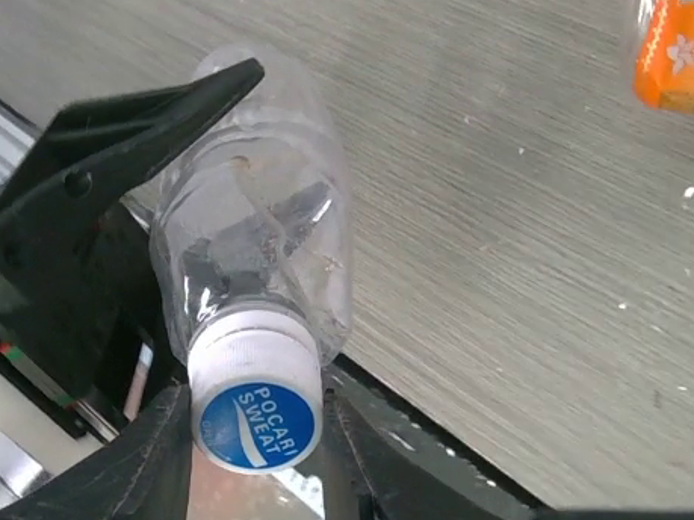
How far apart are the jaw tips and the bottle cap at pixel (254, 351)?

1.5 cm

